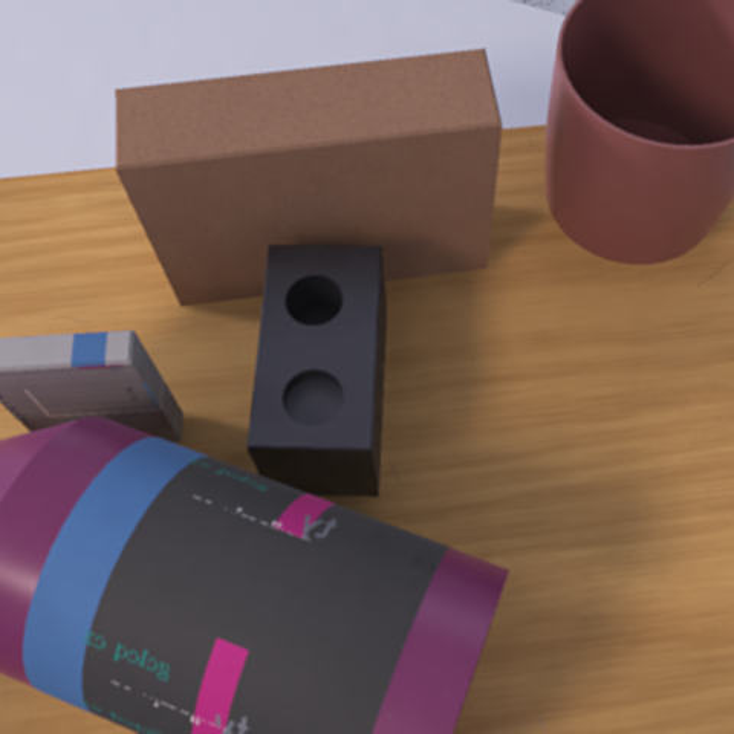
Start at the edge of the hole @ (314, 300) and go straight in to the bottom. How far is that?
0.7 inches
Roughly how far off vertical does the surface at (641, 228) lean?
4 deg
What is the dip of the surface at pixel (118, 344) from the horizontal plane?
0 deg
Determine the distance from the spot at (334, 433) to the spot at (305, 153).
2.9 inches
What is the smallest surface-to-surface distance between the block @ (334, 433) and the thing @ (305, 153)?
0.2 inches
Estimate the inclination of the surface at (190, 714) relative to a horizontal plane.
51 deg
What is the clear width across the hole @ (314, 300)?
0.6 inches
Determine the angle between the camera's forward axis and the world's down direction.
26 deg
